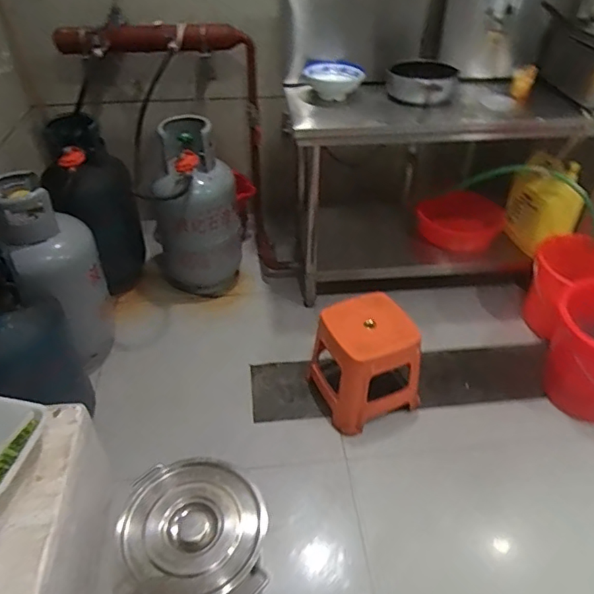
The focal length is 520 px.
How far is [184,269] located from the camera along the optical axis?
192.1 centimetres

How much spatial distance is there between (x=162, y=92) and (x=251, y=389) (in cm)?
109.4

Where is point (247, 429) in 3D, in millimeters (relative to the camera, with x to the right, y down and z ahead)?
(-152, 404, 1592)

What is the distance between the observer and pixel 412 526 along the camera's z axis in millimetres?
1412

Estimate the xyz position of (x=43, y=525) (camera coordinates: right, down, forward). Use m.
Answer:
(-0.503, 0.453, 1.029)

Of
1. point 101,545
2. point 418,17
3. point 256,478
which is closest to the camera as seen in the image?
point 101,545

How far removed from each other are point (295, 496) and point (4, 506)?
72.3 cm

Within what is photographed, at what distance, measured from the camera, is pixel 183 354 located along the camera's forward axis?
73.04 inches

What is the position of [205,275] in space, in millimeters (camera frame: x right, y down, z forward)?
(-348, -81, 1960)

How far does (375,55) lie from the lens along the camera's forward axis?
1914mm

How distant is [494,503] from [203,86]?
1.757m

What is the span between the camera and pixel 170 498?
1114 millimetres

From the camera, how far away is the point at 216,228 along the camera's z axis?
1851mm

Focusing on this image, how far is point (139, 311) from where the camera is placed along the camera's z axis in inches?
75.71

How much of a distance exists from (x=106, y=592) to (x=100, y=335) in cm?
74.6

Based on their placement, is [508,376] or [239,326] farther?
[239,326]

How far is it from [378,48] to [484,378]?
4.043 ft

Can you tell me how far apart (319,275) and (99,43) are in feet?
3.518

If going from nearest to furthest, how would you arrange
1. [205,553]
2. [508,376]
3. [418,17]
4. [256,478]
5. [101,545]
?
[205,553], [101,545], [256,478], [508,376], [418,17]

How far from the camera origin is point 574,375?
5.133 feet

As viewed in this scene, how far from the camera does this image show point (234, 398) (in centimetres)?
164.8

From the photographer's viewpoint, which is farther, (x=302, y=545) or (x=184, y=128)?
(x=184, y=128)
